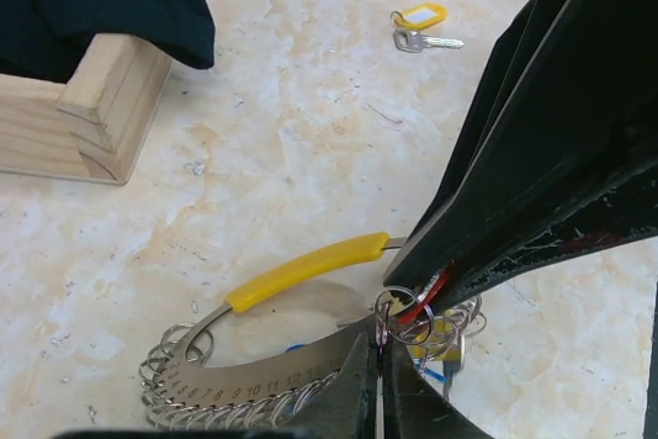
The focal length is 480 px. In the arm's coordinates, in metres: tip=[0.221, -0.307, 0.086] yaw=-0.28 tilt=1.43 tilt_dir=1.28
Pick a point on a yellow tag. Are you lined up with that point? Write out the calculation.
Yellow tag: pixel (418, 19)
Going straight down, the gripper lands at: (382, 347)
Gap right in the image ~ 0.032 m
Gap up in the image ~ 0.303 m
Image right, in the arm's axes = (cos(yaw), sin(yaw)) = (cos(-0.28), sin(-0.28)) = (0.961, -0.276)
Image up, in the arm's axes = (-sin(yaw), cos(yaw)) = (0.276, 0.961)
Move = gap right * image right + gap up * image up = 0.032 * (0.961, -0.276) + 0.303 * (0.276, 0.961) = (0.114, 0.282) m
Target = tip + move = (0.221, -0.307) + (0.114, 0.282) = (0.335, -0.025) m
Distance to move = sqrt(0.114**2 + 0.282**2) = 0.304 m
Lined up (within 0.02 m)? 0.304 >= 0.02, so no
